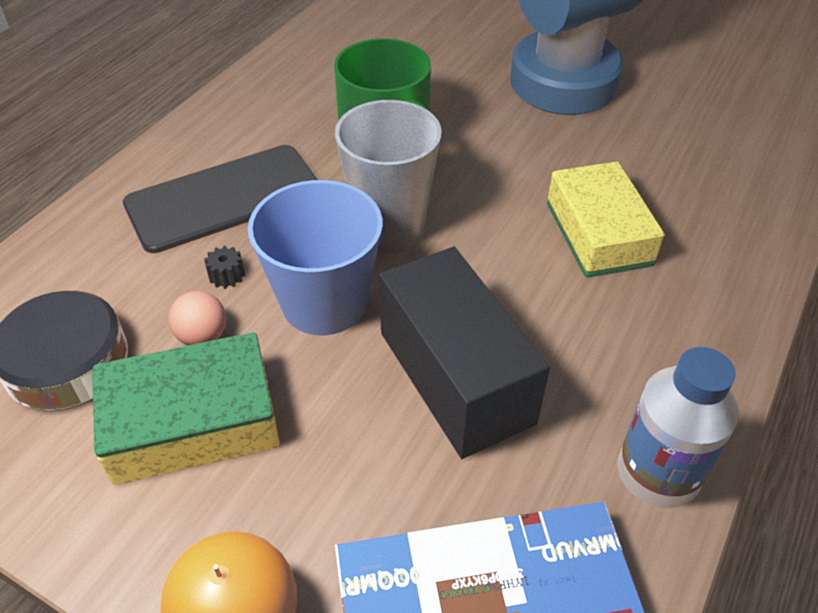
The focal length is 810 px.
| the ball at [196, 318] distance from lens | 55.4 cm |
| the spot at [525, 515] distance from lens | 47.4 cm |
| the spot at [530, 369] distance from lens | 48.8 cm |
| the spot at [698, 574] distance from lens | 47.2 cm |
